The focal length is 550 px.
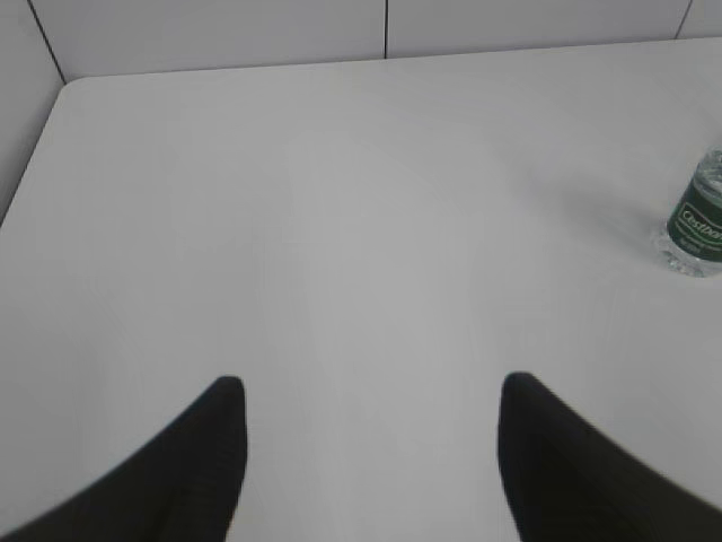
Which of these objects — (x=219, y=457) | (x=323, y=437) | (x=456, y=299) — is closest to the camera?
(x=219, y=457)

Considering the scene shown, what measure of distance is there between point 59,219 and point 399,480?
0.378m

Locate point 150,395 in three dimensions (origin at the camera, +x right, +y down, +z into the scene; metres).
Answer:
(-0.147, 0.100, 0.389)

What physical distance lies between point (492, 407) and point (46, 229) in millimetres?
407

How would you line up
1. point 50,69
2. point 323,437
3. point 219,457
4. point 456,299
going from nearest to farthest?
point 219,457
point 323,437
point 456,299
point 50,69

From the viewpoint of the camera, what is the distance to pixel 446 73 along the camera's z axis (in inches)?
27.30

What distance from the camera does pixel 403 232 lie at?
0.503 m

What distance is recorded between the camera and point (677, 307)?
17.57 inches

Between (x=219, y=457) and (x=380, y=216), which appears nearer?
(x=219, y=457)

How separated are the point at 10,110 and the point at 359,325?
416mm

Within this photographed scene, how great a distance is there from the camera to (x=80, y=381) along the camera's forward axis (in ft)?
1.302

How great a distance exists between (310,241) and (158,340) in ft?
0.496

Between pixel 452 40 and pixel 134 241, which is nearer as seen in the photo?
pixel 134 241

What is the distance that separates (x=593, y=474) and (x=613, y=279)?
42.2cm

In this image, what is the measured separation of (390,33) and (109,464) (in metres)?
0.563

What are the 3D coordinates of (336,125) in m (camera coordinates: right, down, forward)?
(-0.027, -0.140, 0.614)

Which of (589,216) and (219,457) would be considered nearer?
(219,457)

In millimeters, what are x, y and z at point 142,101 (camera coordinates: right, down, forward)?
(-249, -173, 638)

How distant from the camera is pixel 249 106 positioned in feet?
2.085

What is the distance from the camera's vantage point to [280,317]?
436 millimetres

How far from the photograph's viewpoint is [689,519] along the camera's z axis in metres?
0.070

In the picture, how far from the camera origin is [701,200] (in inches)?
17.03

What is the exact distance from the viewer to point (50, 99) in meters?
0.631
